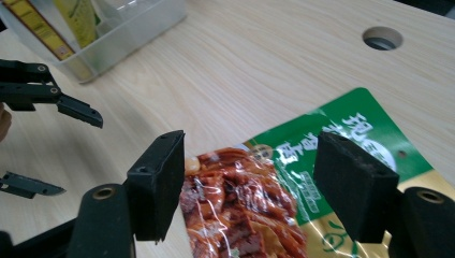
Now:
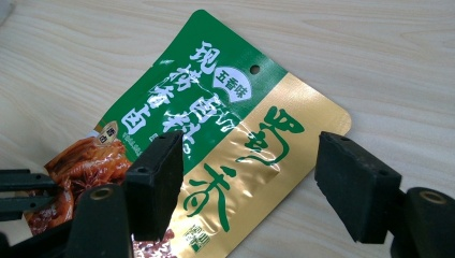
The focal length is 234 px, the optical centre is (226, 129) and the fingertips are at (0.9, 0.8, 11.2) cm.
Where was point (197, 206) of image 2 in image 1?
[333, 245]
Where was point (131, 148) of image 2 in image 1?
[282, 175]
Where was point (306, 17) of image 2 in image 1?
[449, 127]
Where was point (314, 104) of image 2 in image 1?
out of view
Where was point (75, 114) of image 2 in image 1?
[227, 124]
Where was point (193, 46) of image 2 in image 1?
[348, 113]
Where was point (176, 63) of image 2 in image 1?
[328, 120]
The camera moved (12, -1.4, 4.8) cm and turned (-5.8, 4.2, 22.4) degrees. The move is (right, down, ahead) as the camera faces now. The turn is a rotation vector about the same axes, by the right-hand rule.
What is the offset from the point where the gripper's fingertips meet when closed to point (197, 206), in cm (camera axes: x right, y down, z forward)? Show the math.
Match in image 1: (333, 245)
Lens distortion: small
Corrected for the turn = (333, 245) rotated by (5.8, -4.2, -22.4) degrees = (339, 172)
Disparity in x = 339 − 197 = 142 px
Pixels from centre = 339 − 226 = 113 px
Depth = (focal length × move right − pixels from centre × move ahead) ÷ disparity = (234 × 12 − 113 × 4.8) ÷ 142 = (2808 − 542.4) ÷ 142 = 2265.6 ÷ 142 = 16.0 cm
Right of the camera = (x − centre x) × depth ÷ focal length = (197 − 226) × 16.0 ÷ 234 = -2.0 cm
Down from the camera = (y − centre y) × depth ÷ focal length = (206 − 129) × 16.0 ÷ 234 = 5.3 cm
From the fingertips = (right, down, depth) − fingertips = (-2.0, 5.3, 16.0) − (0.9, 0.8, 11.2) = (-2.9, 4.5, 4.8) cm
Would the fingertips close on that exact spot? no
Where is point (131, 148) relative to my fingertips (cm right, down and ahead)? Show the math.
Match in image 1: (282, 175)
Lens distortion: small
Corrected for the turn = (282, 175) rotated by (5.8, -4.2, -22.4) degrees = (272, 130)
Disparity in x = 272 − 131 = 141 px
Pixels from centre = 272 − 226 = 46 px
Depth = (focal length × move right − pixels from centre × move ahead) ÷ disparity = (234 × 12 − 46 × 4.8) ÷ 141 = (2808 − 220.8) ÷ 141 = 2587.2 ÷ 141 = 18.3 cm
Right of the camera = (x − centre x) × depth ÷ focal length = (131 − 226) × 18.3 ÷ 234 = -7.4 cm
Down from the camera = (y − centre y) × depth ÷ focal length = (148 − 129) × 18.3 ÷ 234 = 1.5 cm
From the fingertips = (right, down, depth) − fingertips = (-7.4, 1.5, 18.3) − (0.9, 0.8, 11.2) = (-8.3, 0.7, 7.1) cm
Would the fingertips close on that exact spot? no
